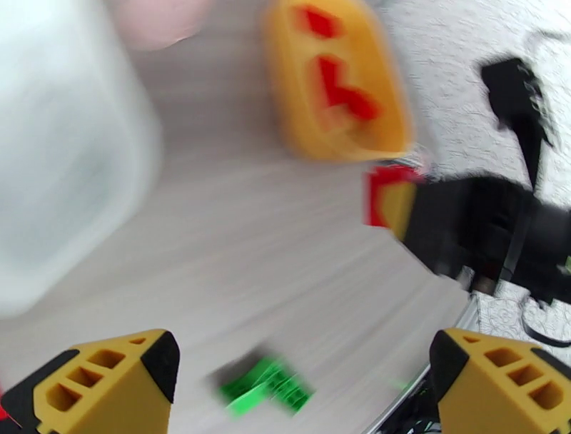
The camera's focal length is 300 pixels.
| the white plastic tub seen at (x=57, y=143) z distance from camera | 17cm |
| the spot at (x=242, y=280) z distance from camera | 26cm |
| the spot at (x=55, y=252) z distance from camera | 16cm |
